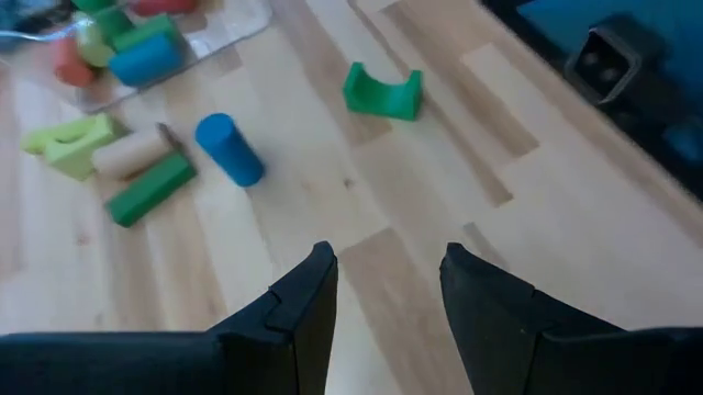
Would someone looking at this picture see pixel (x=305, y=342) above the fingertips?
no
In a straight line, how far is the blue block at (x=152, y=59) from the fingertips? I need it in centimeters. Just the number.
35.7
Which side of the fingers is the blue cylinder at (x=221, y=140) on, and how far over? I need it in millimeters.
left by 102
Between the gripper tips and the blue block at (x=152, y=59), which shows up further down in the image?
the gripper tips
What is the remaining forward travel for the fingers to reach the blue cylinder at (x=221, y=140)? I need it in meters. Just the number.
0.144
